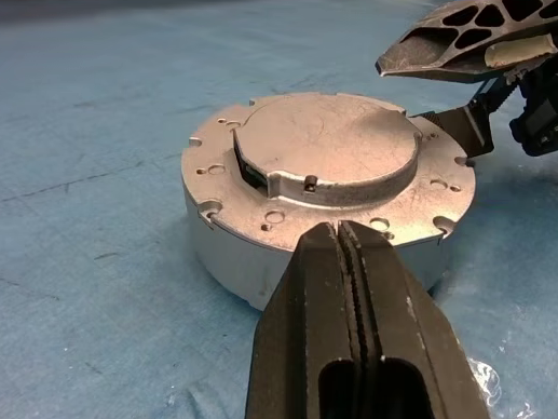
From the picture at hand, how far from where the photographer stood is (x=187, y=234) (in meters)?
0.15

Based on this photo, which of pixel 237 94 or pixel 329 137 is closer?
pixel 329 137

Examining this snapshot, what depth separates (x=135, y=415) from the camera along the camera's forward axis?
99 millimetres

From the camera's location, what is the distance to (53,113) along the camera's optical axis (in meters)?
0.24

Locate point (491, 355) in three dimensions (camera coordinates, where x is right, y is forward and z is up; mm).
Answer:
(59, 115, -41)

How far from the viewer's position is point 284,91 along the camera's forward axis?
0.28 metres

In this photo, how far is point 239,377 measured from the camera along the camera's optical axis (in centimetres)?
10.8

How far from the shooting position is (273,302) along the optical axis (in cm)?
7.2

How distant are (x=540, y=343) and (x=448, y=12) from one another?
103 mm

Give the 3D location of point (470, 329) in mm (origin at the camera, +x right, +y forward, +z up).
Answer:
(57, 124, -36)

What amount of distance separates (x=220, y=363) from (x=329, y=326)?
5.8cm

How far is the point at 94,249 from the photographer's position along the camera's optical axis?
146 mm

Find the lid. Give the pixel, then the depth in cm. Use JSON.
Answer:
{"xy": [327, 146], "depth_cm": 13.4}

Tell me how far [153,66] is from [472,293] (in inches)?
10.62

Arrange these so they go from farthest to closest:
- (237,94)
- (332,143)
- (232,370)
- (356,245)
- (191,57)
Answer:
1. (191,57)
2. (237,94)
3. (332,143)
4. (232,370)
5. (356,245)

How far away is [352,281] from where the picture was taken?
73mm

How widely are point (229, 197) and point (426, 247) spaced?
0.06 m

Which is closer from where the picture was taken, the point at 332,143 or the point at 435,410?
the point at 435,410
